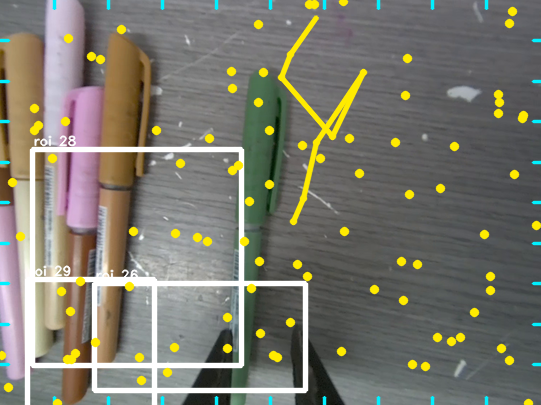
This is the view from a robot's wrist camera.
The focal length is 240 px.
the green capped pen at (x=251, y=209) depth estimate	100 millimetres
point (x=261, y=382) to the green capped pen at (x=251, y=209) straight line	81 millimetres
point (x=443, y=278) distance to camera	110 millimetres
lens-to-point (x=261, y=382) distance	118 millimetres
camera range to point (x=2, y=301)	109 millimetres
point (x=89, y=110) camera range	99 millimetres
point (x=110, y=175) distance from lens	101 millimetres
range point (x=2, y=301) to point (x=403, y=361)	188 millimetres
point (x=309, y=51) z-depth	105 millimetres
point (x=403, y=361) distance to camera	114 millimetres
